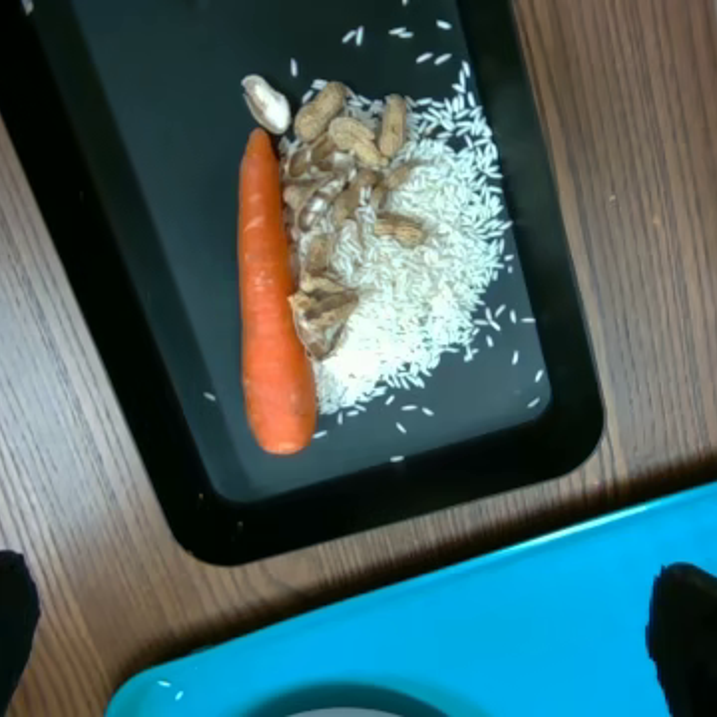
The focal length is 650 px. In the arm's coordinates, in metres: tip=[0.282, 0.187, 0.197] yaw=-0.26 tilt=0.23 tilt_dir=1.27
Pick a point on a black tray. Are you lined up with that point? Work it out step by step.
Black tray: at (114, 72)
Where the gripper would land: (339, 345)
Error right in the picture ≈ -0.094 m
Error up in the picture ≈ 0.109 m
Picture right, in the arm's axes = (cos(yaw), sin(yaw)) = (cos(-0.26), sin(-0.26)) = (0.966, -0.257)
Picture up, in the arm's axes = (-sin(yaw), cos(yaw)) = (0.257, 0.966)
Move = error right × picture right + error up × picture up = -0.094 × (0.966, -0.257) + 0.109 × (0.257, 0.966) = (-0.063, 0.129) m
Goal = tip + move = (0.282, 0.187) + (-0.063, 0.129) = (0.219, 0.316) m
Distance to move = √((-0.063)² + 0.129²) = 0.144 m
Lined up (within 0.02 m)? 0.144 ≥ 0.02, so no
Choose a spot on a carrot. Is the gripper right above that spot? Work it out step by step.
Carrot: at (277, 379)
Where the gripper would land: (339, 345)
Error right in the picture ≈ -0.025 m
Error up in the picture ≈ -0.014 m
Picture right, in the arm's axes = (cos(yaw), sin(yaw)) = (cos(-0.26), sin(-0.26)) = (0.966, -0.257)
Picture up, in the arm's axes = (-sin(yaw), cos(yaw)) = (0.257, 0.966)
Move = error right × picture right + error up × picture up = -0.025 × (0.966, -0.257) + (-0.014) × (0.257, 0.966) = (-0.028, -0.007) m
Goal = tip + move = (0.282, 0.187) + (-0.028, -0.007) = (0.254, 0.180) m
Distance to move = √((-0.028)² + (-0.007)²) = 0.029 m
Lined up (within 0.02 m)? 0.029 ≥ 0.02, so no
